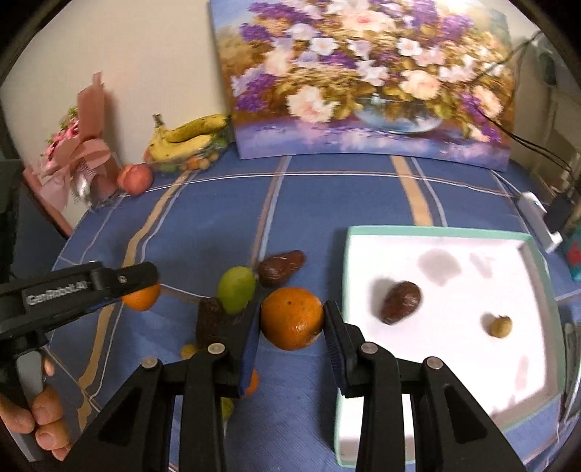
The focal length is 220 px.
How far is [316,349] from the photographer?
19.4cm

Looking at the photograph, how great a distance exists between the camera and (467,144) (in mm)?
293

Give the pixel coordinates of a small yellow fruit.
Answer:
(500,326)

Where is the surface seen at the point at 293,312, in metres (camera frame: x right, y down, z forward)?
(0.002, 0.031, 0.105)

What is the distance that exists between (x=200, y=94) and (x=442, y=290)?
1.857ft

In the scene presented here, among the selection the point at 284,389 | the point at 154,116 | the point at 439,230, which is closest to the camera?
the point at 284,389

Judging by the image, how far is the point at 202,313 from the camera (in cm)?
19.6

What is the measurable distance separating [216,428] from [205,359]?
2.9 cm

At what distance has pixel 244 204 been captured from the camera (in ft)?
1.075

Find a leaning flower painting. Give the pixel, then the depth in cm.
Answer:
(367, 80), 27.7 cm

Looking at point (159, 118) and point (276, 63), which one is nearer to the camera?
point (276, 63)

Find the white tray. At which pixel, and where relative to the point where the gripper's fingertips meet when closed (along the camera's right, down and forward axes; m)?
(436,231), offset (0.169, -0.058, 0.088)

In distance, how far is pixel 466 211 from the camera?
0.251 m

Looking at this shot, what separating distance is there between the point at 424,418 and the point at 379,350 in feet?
0.109

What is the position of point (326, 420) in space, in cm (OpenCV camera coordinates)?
(3.3, 15.0, 15.1)

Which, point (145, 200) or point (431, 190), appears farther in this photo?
point (145, 200)

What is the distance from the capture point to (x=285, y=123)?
359 mm

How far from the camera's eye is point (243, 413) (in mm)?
163

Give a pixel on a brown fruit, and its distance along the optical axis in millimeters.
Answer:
(401, 301), 177 millimeters

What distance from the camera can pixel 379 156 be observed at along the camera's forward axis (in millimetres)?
361

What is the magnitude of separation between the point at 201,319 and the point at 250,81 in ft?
1.263
